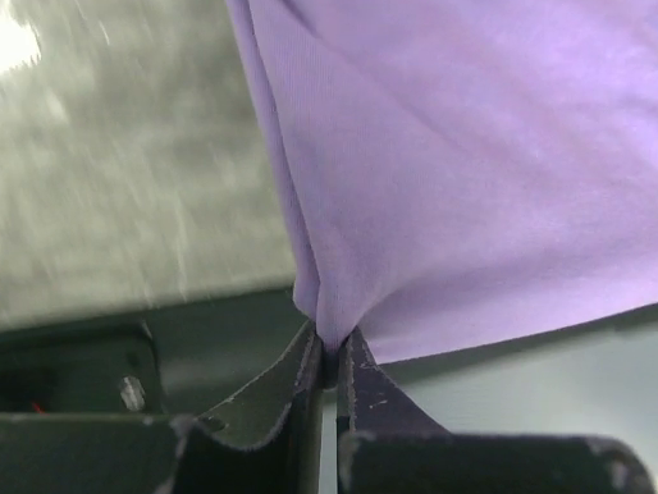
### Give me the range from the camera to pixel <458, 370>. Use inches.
About 15.6in.

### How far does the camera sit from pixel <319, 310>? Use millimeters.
About 147mm.

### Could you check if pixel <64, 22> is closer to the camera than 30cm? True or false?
True.

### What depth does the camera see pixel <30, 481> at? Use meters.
About 0.032m.

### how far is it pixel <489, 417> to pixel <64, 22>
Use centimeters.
About 44.5cm.

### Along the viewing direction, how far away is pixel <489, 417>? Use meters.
About 0.464m.

